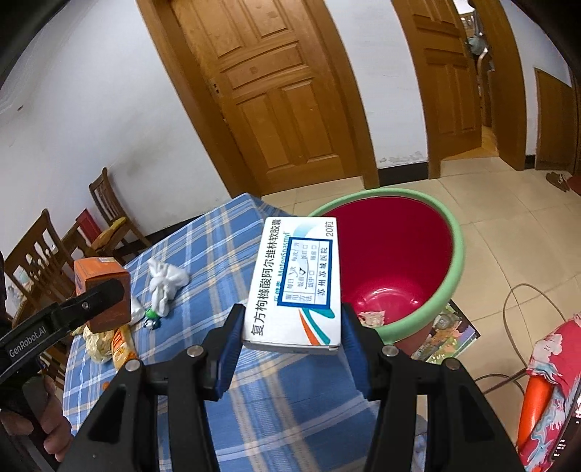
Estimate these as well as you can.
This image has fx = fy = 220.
For the white medicine box, the width is 5cm.
When the white medicine box and the bin are compared by distance to the camera, the closer is the white medicine box.
